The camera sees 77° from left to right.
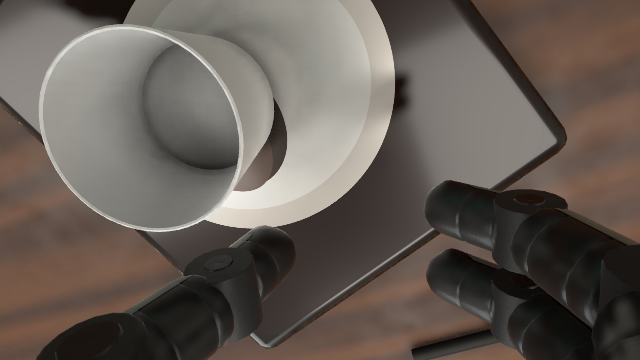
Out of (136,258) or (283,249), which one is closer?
(283,249)

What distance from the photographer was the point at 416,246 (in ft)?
0.99

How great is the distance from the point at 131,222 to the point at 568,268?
0.20 m

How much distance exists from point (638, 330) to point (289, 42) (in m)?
0.24

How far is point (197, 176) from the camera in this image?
0.894 feet

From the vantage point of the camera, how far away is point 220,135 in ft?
0.91

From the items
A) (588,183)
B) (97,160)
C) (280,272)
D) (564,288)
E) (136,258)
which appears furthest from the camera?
(136,258)

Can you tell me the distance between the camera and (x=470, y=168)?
0.28m

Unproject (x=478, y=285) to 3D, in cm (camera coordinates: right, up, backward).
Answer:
(4.4, -2.9, -11.0)

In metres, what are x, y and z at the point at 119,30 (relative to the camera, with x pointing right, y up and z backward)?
(-0.090, 0.067, -0.179)

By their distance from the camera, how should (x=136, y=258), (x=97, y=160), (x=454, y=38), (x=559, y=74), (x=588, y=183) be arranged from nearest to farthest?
(x=97, y=160), (x=454, y=38), (x=559, y=74), (x=588, y=183), (x=136, y=258)

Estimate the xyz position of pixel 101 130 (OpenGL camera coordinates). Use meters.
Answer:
(-0.127, 0.029, -0.233)

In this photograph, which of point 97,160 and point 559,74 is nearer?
point 97,160

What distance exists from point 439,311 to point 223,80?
0.911 feet

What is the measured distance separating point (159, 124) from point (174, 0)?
8.2 cm

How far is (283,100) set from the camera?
0.897 ft

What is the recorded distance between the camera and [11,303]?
0.39 meters

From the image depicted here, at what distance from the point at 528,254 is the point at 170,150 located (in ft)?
0.82

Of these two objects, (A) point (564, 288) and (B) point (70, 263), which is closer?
(A) point (564, 288)

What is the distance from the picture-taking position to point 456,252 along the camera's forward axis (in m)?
0.12

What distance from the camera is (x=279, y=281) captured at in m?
0.12

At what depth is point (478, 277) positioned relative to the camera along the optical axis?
0.364ft

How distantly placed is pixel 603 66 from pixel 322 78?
193 millimetres
